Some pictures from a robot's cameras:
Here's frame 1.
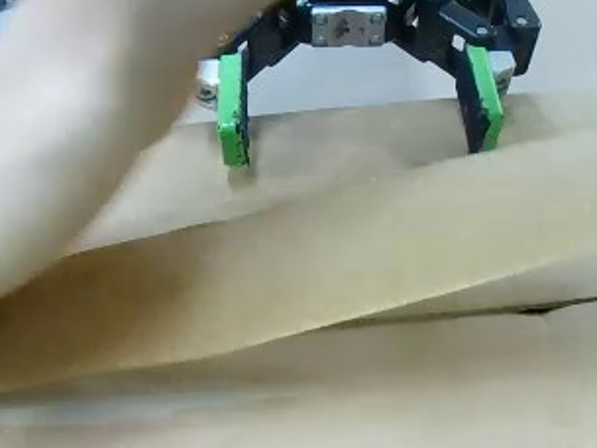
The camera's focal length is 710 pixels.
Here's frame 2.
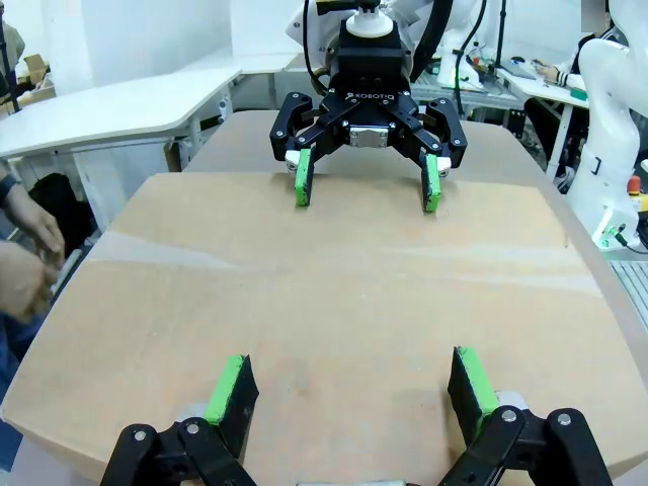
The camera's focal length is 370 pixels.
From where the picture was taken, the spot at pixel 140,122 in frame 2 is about 74.7cm away.
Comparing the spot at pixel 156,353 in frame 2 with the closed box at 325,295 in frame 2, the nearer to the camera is the spot at pixel 156,353 in frame 2.
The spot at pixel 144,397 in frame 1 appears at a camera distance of 19.3cm.
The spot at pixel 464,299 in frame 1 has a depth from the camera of 20.8cm.
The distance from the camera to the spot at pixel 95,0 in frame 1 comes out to 15.6cm.
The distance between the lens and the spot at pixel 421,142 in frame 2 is 26.1cm.
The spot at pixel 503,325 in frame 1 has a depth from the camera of 19.8cm.
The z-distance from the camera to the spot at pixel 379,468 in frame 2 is 11.4cm.
